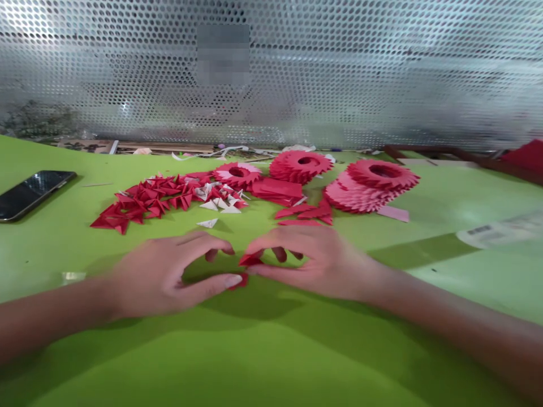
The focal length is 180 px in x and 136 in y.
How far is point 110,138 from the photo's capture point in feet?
1.30

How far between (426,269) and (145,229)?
400 millimetres

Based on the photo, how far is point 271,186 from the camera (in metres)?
0.36

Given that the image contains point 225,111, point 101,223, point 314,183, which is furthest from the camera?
point 225,111

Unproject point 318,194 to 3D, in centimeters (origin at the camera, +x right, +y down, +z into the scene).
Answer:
(8.7, -2.4, 40.9)

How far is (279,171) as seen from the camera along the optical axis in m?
0.39

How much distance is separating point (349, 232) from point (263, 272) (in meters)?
0.20

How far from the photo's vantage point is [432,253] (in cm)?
35.2

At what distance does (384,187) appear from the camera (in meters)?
0.33

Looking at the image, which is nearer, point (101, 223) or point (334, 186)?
point (101, 223)

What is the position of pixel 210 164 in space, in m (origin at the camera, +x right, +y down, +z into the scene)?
(-0.146, -0.126, 0.417)

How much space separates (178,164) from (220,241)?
307mm

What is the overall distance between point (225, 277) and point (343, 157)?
1.881ft

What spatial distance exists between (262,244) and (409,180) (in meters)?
0.28

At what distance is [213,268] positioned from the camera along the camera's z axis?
222 mm

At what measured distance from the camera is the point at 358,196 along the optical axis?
353 mm

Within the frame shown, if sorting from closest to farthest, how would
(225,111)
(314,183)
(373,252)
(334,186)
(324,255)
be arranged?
(324,255) < (373,252) < (334,186) < (314,183) < (225,111)

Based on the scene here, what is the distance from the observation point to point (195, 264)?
0.21 meters

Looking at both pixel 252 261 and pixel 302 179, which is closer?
pixel 252 261

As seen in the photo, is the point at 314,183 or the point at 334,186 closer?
the point at 334,186

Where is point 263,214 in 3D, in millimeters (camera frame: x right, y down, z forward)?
(-16, 26, 326)

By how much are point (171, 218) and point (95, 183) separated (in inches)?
8.27

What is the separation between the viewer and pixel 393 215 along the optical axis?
40.5 cm
